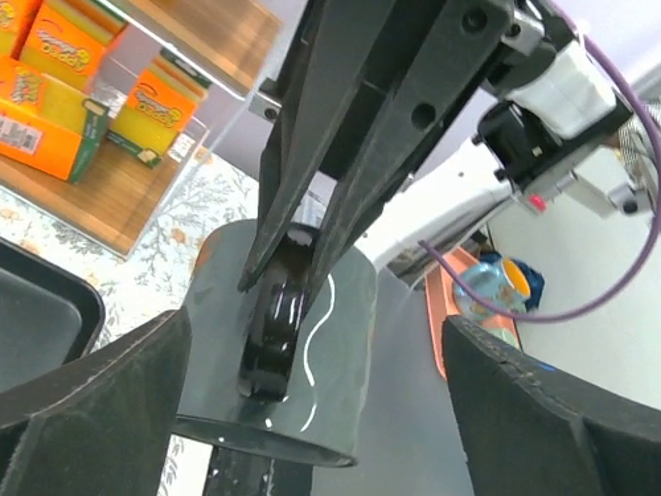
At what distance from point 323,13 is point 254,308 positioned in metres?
0.101

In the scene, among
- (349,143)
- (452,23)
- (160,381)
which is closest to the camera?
(160,381)

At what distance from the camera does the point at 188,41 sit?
0.427 meters

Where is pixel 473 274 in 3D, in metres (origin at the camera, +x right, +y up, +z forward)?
(0.262, -0.049, 0.953)

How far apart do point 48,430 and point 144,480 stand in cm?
4.5

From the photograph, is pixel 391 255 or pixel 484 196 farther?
pixel 391 255

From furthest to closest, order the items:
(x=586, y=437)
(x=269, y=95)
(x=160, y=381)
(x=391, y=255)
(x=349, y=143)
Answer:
1. (x=391, y=255)
2. (x=269, y=95)
3. (x=349, y=143)
4. (x=160, y=381)
5. (x=586, y=437)

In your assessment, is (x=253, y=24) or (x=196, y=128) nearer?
(x=253, y=24)

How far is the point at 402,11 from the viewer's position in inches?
6.73

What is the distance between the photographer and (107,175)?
2.008 feet

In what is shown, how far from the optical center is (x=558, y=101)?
1.407 feet

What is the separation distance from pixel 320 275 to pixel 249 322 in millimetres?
29

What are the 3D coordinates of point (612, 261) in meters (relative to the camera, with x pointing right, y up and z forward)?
(1.262, -0.060, 2.329)

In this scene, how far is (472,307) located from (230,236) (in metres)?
0.812

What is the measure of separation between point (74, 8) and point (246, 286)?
51.9 cm

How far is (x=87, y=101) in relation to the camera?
0.563 meters

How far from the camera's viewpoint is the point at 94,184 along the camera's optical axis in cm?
59.1

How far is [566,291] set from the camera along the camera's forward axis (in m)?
2.415

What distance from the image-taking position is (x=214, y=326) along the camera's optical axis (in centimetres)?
18.2

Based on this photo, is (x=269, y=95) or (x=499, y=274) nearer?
(x=269, y=95)

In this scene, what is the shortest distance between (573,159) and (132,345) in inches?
19.69

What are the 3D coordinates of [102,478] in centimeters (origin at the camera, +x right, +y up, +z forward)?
(-4.0, -4.0, 8.9)

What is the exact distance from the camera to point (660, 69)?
2.381ft
